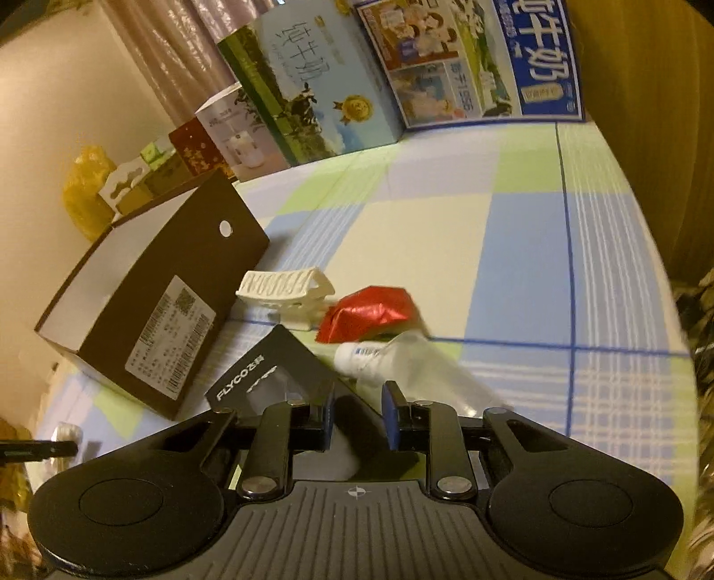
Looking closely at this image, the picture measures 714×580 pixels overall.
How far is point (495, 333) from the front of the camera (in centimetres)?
20.9

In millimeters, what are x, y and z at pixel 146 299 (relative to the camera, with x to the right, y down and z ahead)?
(-181, -7, 250)

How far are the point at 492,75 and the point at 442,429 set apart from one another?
17.89 inches

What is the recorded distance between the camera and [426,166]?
37.8 centimetres

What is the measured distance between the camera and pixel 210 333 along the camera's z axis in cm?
32.0

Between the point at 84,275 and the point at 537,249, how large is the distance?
639 millimetres

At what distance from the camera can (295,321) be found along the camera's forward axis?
0.950ft

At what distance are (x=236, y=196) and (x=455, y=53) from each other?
340mm

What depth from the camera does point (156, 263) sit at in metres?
0.260

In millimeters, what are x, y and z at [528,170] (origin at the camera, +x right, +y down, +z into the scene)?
(187, -147, 301)

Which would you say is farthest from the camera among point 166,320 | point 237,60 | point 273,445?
point 237,60

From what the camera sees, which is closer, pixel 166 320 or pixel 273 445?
pixel 273 445

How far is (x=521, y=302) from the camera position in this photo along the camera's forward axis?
21.4cm

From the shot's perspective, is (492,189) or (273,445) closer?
(273,445)

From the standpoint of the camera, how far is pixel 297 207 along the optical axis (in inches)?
17.17

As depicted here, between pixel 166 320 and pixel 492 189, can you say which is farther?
pixel 492 189

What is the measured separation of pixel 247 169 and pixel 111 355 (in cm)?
47.1

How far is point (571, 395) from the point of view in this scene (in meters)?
0.160

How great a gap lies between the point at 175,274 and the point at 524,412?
30.1cm

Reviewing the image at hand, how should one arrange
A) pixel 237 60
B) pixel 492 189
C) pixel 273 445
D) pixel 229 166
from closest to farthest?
1. pixel 273 445
2. pixel 492 189
3. pixel 237 60
4. pixel 229 166

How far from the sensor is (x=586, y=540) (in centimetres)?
3.4

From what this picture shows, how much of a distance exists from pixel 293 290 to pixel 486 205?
0.642 feet

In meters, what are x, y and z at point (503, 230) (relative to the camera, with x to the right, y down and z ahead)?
(0.128, -0.066, 0.263)
